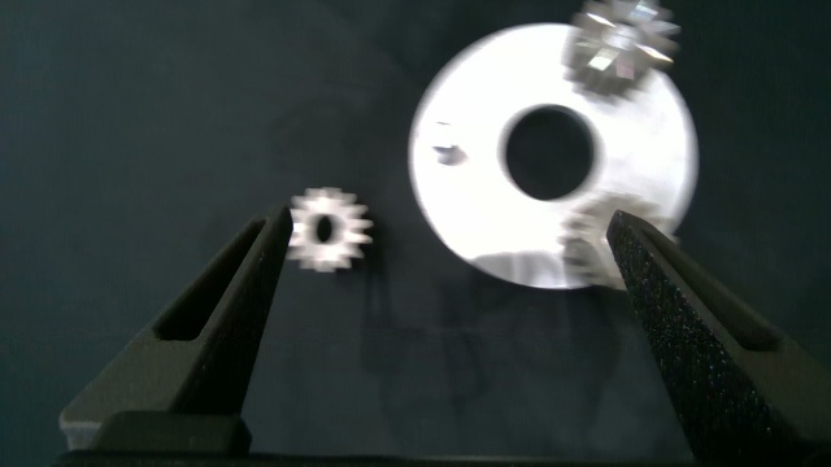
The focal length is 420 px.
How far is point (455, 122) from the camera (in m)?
0.22
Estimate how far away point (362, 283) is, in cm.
22.7
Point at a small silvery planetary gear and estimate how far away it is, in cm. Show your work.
Position in the image: (327, 254)
Edge pixels: (328, 272), (333, 188)
Size in the image = sqrt((333 - 328)^2 + (272 - 188)^2) = 84 px
Actual size ≈ 4.2 cm
Distance = focal length * actual size / size in the image = 420 * 4.2 / 84 = 21.0 cm
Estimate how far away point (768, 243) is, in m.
0.21
